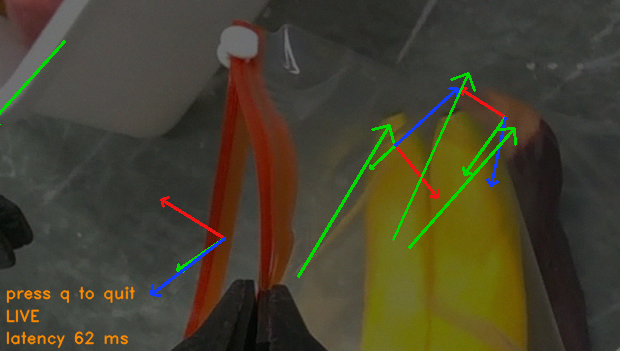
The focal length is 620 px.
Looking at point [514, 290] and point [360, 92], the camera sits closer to point [514, 290].
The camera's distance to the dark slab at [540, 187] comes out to 30 centimeters.
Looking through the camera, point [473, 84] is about 35 centimeters away.
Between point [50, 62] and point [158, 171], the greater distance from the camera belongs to point [158, 171].
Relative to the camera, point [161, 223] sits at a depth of 42 centimeters.
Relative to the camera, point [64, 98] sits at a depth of 32 centimeters.
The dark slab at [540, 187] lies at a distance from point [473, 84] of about 8 centimeters.
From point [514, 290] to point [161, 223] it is 25 centimeters.
